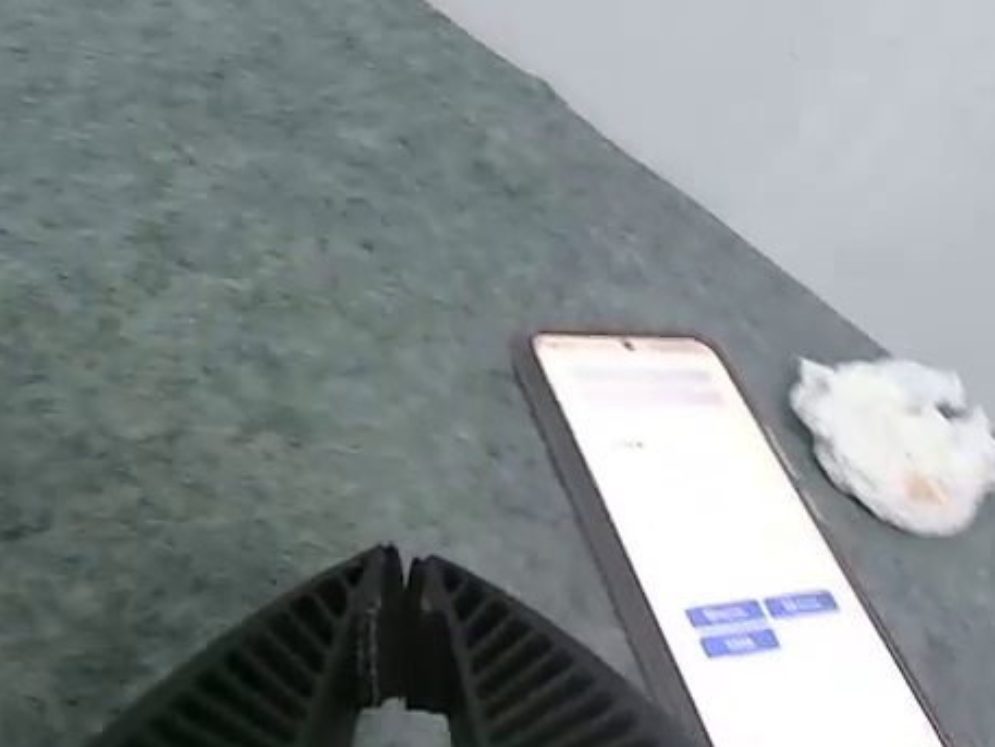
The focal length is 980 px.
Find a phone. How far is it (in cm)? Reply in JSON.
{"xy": [732, 582], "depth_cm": 26.1}
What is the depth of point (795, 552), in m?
0.28
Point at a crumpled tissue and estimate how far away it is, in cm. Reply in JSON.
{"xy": [895, 436], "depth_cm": 32.3}
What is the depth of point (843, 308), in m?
0.45
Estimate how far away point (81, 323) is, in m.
0.24
